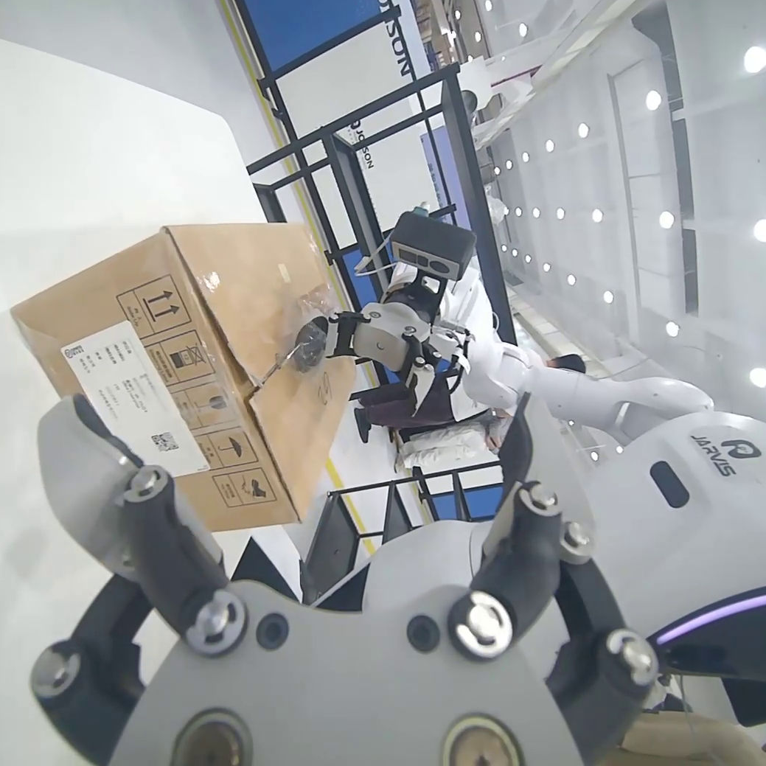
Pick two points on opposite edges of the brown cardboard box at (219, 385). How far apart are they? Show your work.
Real size ~ 23.0 cm
Edges: (143, 241), (290, 521)
Size in the image = sqrt((290 - 143)**2 + (521 - 241)**2) = 316 px
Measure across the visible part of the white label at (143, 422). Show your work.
Real size ~ 12.6 cm
Edges: (94, 333), (172, 475)
Size in the image = sqrt((172 - 94)**2 + (475 - 333)**2) = 162 px
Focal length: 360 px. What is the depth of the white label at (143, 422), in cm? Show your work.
Distance from the camera = focal length * real size / size in the image = 360 * 12.6 / 162 = 28.0 cm
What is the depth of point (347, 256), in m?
3.190
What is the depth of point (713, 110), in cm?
330.1
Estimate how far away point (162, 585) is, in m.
0.064
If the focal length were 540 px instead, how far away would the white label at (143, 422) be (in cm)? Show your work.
Distance from the camera = focal length * real size / size in the image = 540 * 12.6 / 162 = 42.0 cm
